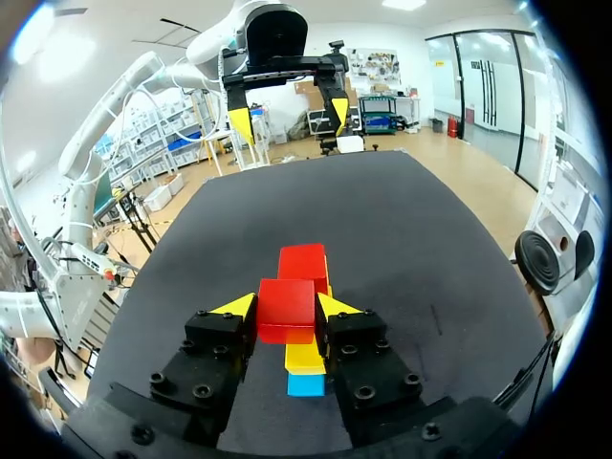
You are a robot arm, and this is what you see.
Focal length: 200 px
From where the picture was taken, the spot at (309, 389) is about 13 centimeters away.
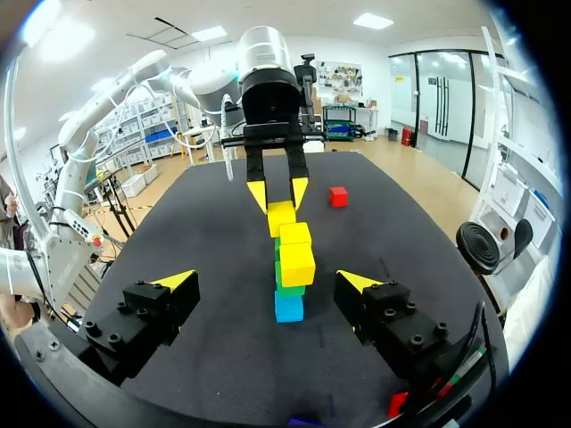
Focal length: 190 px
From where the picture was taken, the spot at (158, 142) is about 384 centimeters away.
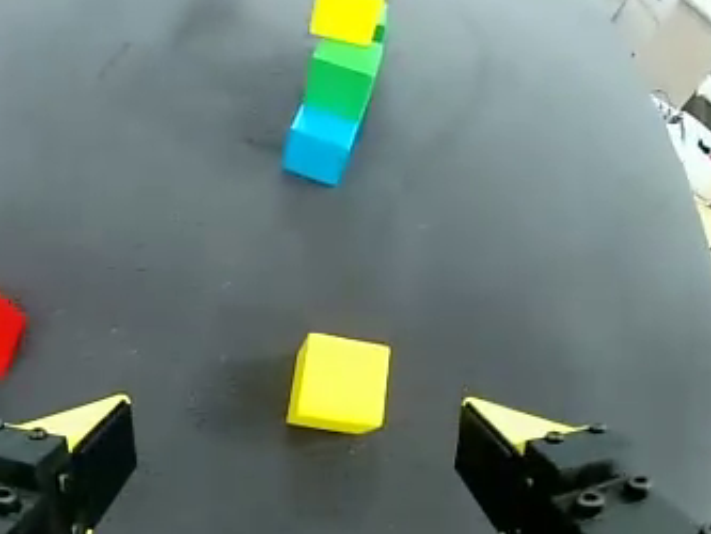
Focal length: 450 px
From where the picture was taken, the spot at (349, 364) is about 16 centimeters away.
